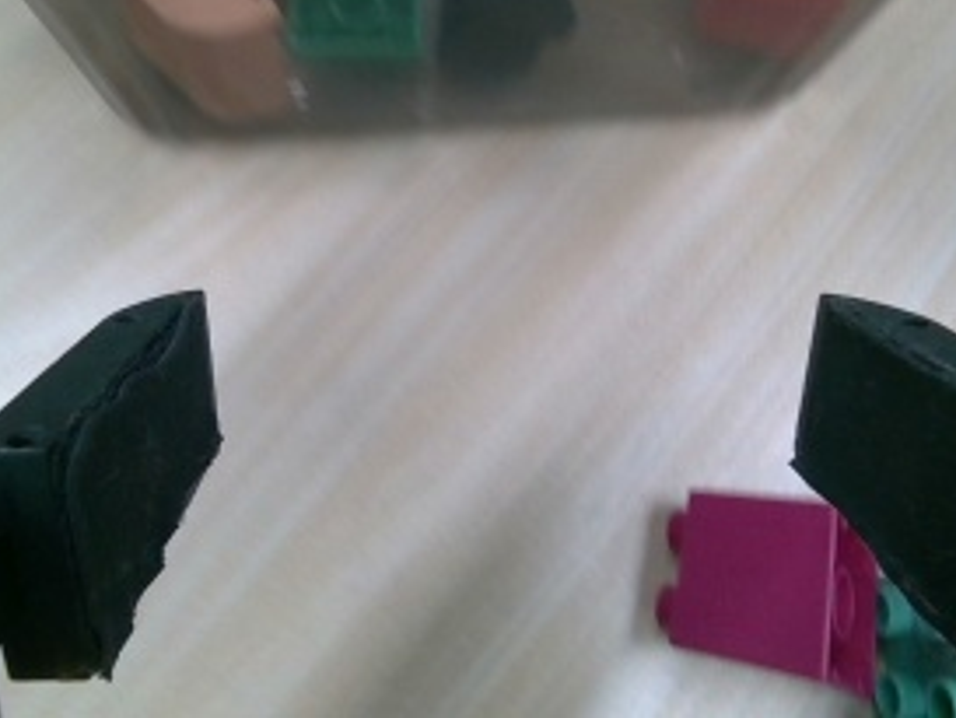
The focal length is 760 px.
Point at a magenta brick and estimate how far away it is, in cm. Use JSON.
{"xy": [758, 579], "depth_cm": 14.5}
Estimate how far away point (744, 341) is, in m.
0.188
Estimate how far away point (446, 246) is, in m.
0.195
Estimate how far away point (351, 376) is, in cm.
18.2
